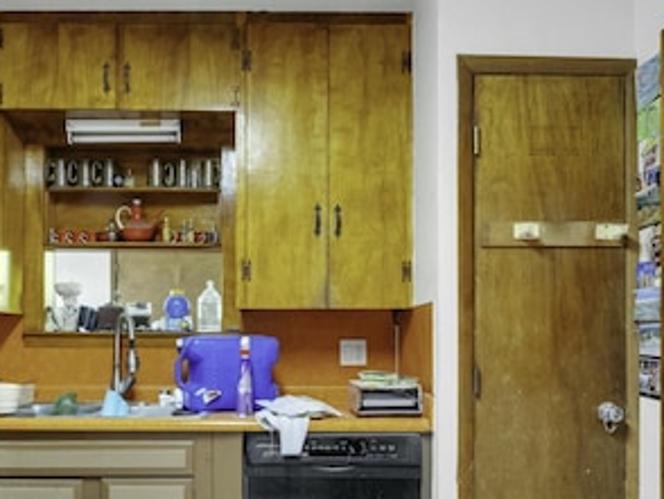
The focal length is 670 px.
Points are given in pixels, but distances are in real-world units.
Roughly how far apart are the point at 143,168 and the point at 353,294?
1181 mm

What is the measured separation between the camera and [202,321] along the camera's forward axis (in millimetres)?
3044

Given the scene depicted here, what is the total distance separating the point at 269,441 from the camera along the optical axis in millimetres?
2333

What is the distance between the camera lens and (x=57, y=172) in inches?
123

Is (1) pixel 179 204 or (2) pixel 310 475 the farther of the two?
(1) pixel 179 204

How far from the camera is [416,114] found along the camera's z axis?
2.87 m

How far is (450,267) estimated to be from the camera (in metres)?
2.44

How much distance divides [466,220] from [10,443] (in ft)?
5.95

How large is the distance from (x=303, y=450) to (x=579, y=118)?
4.99ft

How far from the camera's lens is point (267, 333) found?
120 inches

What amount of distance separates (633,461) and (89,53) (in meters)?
2.61

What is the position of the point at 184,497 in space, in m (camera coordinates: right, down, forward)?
(-0.53, 0.89, 2.27)

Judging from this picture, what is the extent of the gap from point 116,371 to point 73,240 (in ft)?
2.12

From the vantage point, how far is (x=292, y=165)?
2.87 m

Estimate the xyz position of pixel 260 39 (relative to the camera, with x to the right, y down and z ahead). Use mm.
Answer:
(-308, -842, 2932)

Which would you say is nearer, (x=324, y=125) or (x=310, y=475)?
(x=310, y=475)

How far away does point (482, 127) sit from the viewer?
253cm

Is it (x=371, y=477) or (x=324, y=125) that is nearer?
(x=371, y=477)

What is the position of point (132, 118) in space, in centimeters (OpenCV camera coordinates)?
(-87, -55, 296)

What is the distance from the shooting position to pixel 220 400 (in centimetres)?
268

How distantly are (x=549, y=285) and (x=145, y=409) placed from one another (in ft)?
5.47
